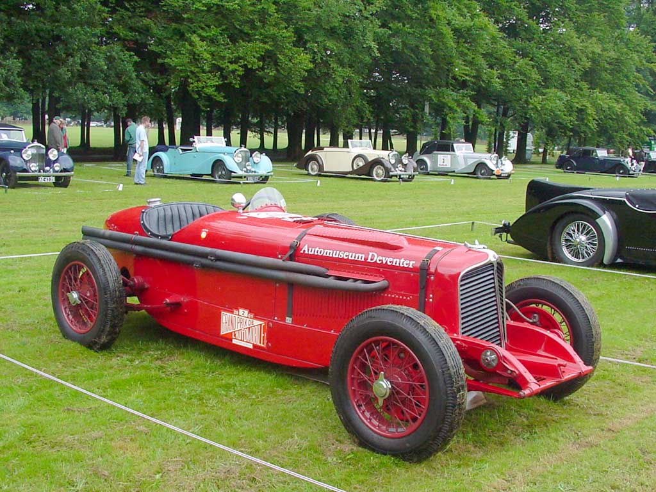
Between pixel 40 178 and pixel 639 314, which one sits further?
pixel 40 178

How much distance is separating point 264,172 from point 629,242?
48.5 feet

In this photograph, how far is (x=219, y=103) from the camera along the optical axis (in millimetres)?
35219

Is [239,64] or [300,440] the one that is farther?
[239,64]

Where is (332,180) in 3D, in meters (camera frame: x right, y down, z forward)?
(0.17, -2.26, 25.50)

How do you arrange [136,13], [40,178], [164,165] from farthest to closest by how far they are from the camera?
1. [136,13]
2. [164,165]
3. [40,178]

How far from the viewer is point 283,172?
2938cm

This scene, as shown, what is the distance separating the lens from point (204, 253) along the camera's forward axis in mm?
5367

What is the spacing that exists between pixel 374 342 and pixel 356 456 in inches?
24.1

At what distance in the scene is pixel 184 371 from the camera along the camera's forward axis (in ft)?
17.1

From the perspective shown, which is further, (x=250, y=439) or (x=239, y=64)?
(x=239, y=64)

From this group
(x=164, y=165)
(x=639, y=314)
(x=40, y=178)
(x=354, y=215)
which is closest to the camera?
(x=639, y=314)

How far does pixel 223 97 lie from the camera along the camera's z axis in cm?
3275

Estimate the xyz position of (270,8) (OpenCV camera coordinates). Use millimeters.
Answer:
(-2347, -9635, 29719)

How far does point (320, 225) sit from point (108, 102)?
2221 cm

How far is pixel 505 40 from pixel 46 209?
35673 mm

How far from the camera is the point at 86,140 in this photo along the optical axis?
43.7 meters

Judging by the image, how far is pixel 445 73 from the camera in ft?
127

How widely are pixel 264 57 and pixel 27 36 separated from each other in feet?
32.4

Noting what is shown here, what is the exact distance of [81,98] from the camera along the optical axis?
972 inches

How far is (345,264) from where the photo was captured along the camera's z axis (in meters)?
4.73

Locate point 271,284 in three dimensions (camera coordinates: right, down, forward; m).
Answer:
(-0.38, 0.27, 5.02)

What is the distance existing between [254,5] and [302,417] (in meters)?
27.9
